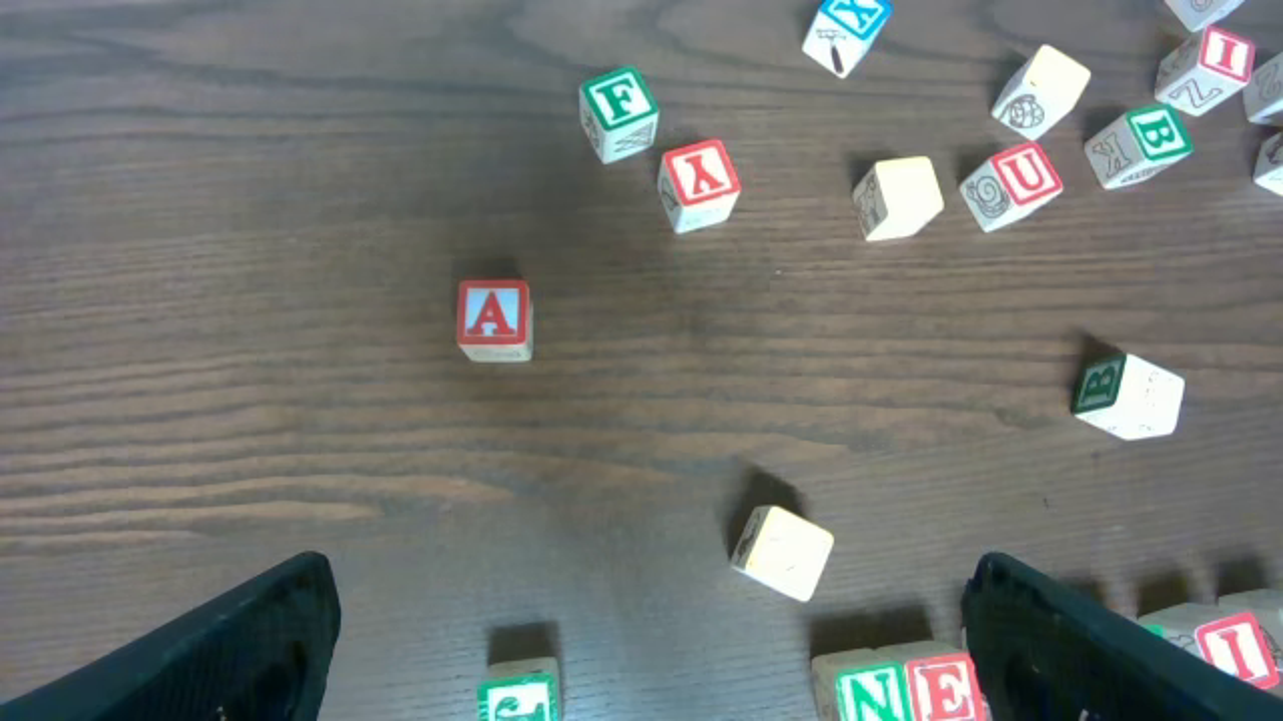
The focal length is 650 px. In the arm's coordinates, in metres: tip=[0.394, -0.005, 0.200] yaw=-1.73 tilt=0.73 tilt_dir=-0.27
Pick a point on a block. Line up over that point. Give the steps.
Block: at (1045, 89)
Where the gripper would land: (597, 558)
Gap right in the picture ≈ 0.229 m
Gap up in the picture ≈ 0.238 m
Picture right, in the arm's axes = (cos(yaw), sin(yaw)) = (cos(-1.73), sin(-1.73)) = (-0.159, -0.987)
Picture up, in the arm's axes = (-sin(yaw), cos(yaw)) = (0.987, -0.159)
Move = gap right × picture right + gap up × picture up = 0.229 × (-0.159, -0.987) + 0.238 × (0.987, -0.159) = (0.198, -0.264) m
Target = tip + move = (0.394, -0.005) + (0.198, -0.264) = (0.592, -0.269) m
Length of the move = √(0.198² + (-0.264)²) = 0.330 m
Lined up before the move (within 0.02 m)? 0.330 ≥ 0.02, so no
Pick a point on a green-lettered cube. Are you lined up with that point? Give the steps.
Green-lettered cube: at (1129, 393)
Where the gripper would land: (597, 558)
Gap right in the picture ≈ 0.246 m
Gap up in the picture ≈ 0.075 m
Picture right, in the arm's axes = (cos(yaw), sin(yaw)) = (cos(-1.73), sin(-1.73)) = (-0.159, -0.987)
Picture up, in the arm's axes = (-sin(yaw), cos(yaw)) = (0.987, -0.159)
Move = gap right × picture right + gap up × picture up = 0.246 × (-0.159, -0.987) + 0.075 × (0.987, -0.159) = (0.035, -0.255) m
Target = tip + move = (0.394, -0.005) + (0.035, -0.255) = (0.429, -0.260) m
Length of the move = √(0.035² + (-0.255)²) = 0.257 m
Lined up (within 0.02 m)? 0.257 ≥ 0.02, so no
